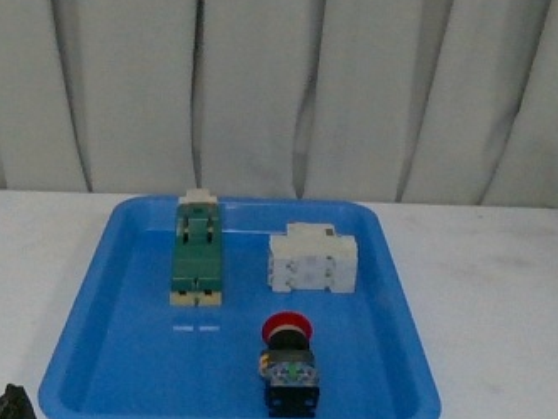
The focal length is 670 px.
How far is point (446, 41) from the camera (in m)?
0.644
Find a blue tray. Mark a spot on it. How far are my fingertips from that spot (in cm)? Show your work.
Where the fingertips would meet: at (293, 398), depth ~ 10.2 cm
Blue tray: at (143, 365), depth ~ 51.0 cm
Ahead = object depth - fingertip depth = 51.0 - 10.2 = 40.8 cm
Right of the fingertips ~ -7.8 cm
Down from the fingertips ~ 6.1 cm
Distance = sqrt(ahead**2 + right**2 + down**2) = sqrt(40.8**2 + (-7.8)**2 + 6.1**2) = 42.0 cm
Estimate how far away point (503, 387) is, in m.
0.496
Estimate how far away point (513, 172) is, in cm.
72.0
